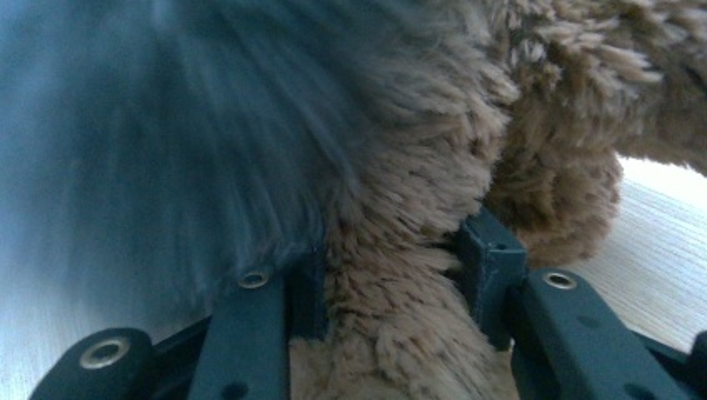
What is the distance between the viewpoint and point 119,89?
7.2 cm

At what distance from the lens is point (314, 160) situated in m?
0.08

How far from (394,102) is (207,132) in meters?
0.04

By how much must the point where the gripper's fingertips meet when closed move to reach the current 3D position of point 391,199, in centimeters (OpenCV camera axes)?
(-0.1, -0.7, -3.5)

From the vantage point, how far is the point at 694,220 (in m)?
0.14

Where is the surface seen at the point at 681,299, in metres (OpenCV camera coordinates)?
(0.110, 0.033, 0.120)

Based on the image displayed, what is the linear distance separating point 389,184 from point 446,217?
1.5 cm

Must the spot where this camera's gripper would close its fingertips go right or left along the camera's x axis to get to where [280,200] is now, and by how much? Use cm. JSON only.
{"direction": "left", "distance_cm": 2.4}

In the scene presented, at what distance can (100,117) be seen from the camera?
0.07 meters

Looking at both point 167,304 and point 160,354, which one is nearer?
point 160,354

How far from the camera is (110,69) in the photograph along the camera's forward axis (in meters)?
0.07

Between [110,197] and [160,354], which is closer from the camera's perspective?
[160,354]

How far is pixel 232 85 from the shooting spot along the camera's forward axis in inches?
2.84

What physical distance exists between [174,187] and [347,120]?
0.04 meters

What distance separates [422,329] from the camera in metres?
0.07

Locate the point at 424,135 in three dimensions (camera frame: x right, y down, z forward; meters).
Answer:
(0.015, -0.014, 0.078)

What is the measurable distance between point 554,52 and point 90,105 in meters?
0.10

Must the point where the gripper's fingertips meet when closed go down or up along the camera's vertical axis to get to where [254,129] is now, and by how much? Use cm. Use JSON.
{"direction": "up", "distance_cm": 2.1}

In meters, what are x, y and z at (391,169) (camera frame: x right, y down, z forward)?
(0.008, -0.007, 0.078)

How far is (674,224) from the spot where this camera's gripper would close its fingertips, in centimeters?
11.8

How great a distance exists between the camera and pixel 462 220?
8.1 cm

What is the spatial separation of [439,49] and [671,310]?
10.9 centimetres

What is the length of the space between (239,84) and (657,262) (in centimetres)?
15.4

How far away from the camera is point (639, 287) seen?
128 millimetres
